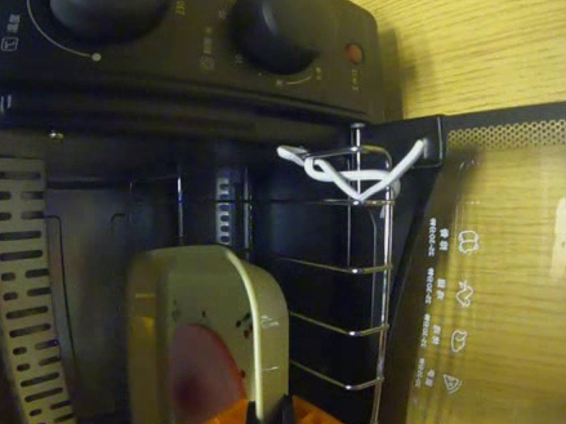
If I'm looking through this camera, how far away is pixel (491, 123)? Approx. 0.117 m.
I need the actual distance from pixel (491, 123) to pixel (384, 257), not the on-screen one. Approx. 0.063 m.
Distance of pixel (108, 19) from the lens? Approx. 0.096 m.
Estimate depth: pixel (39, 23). Approx. 0.089 m.
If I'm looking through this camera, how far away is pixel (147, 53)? Approx. 0.110 m.
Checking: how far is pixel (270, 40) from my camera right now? Approx. 0.127 m.
